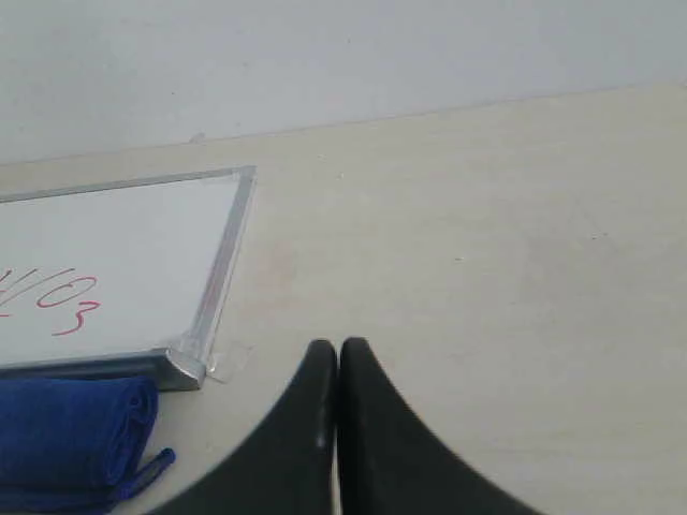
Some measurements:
What direction, left or right, puts the gripper in line with the blue cloth seen at (70, 440)?
left
How far does the camera sit from the blue cloth seen at (70, 440)? Measure in inches. Round it.
approx. 11in
In the hand cam, gripper up or down to aim squarely at the blue cloth seen at (70, 440)?
down
